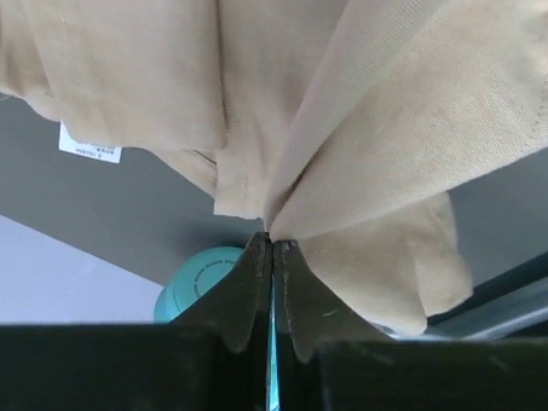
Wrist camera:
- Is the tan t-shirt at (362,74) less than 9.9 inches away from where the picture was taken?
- Yes.
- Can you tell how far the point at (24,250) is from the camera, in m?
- It's 0.446 metres away.
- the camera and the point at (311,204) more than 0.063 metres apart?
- Yes.
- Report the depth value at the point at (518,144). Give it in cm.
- Looks like 15.7 centimetres.
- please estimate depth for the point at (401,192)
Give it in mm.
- Roughly 155 millimetres from the viewpoint.
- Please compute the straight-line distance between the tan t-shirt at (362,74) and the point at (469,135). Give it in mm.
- That's roughly 52 millimetres.
